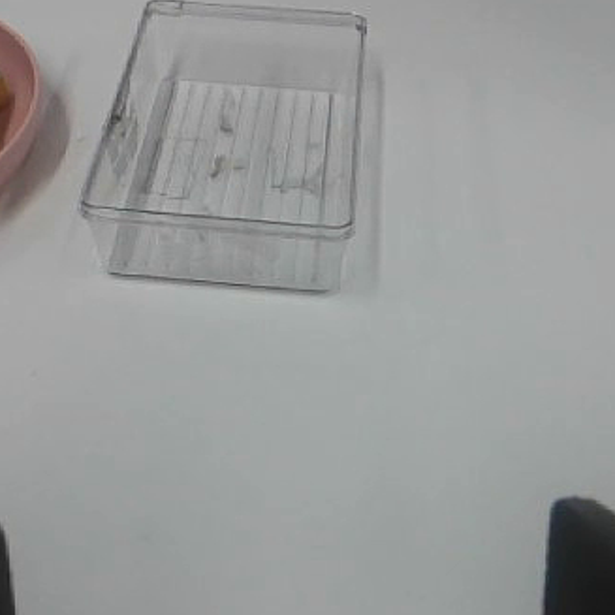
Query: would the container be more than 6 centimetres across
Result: yes
